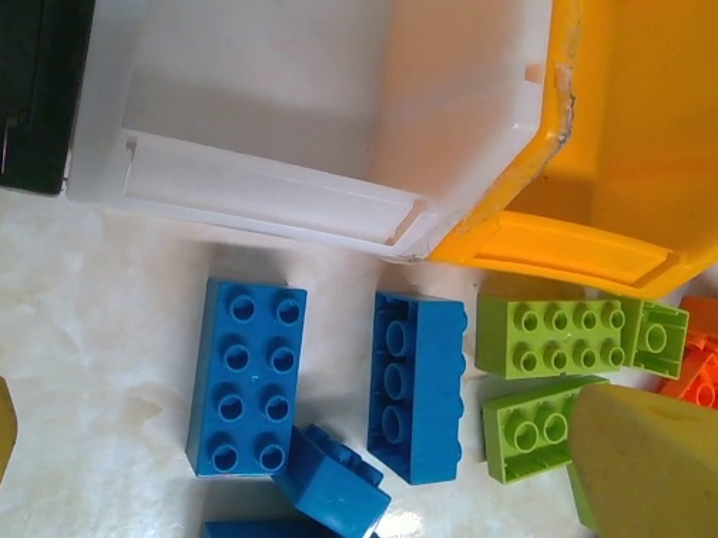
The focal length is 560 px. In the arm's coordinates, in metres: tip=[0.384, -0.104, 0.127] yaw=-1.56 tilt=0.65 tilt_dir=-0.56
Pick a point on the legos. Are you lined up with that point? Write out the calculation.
Legos: at (248, 376)
Where the gripper would land if lowered vertically: (170, 324)
Offset right in the picture: about 0.023 m
Offset up in the picture: about -0.015 m
Picture right, in the arm's axes = (cos(yaw), sin(yaw)) = (cos(-1.56), sin(-1.56)) = (0.011, -1.000)
Picture up, in the arm's axes = (-sin(yaw), cos(yaw)) = (1.000, 0.011)
Move = offset right * picture right + offset up * picture up = 0.023 * (0.011, -1.000) + (-0.015) * (1.000, 0.011) = (-0.015, -0.023) m
Target = tip + move = (0.384, -0.104) + (-0.015, -0.023) = (0.369, -0.127) m
Length of the move = sqrt((-0.015)^2 + (-0.023)^2) = 0.027 m
Lined up (within 0.02 m)? 0.027 >= 0.02, so no
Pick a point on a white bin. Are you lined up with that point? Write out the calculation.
White bin: at (311, 30)
Where the gripper would land if lowered vertically: (170, 324)
Offset right in the picture: about 0.050 m
Offset up in the picture: about 0.112 m
Picture right, in the arm's axes = (cos(yaw), sin(yaw)) = (cos(-1.56), sin(-1.56)) = (0.011, -1.000)
Picture up, in the arm's axes = (-sin(yaw), cos(yaw)) = (1.000, 0.011)
Move = offset right * picture right + offset up * picture up = 0.050 * (0.011, -1.000) + 0.112 * (1.000, 0.011) = (0.113, -0.049) m
Target = tip + move = (0.384, -0.104) + (0.113, -0.049) = (0.497, -0.153) m
Length of the move = sqrt(0.113^2 + (-0.049)^2) = 0.123 m
Lined up (within 0.02 m)? 0.123 >= 0.02, so no
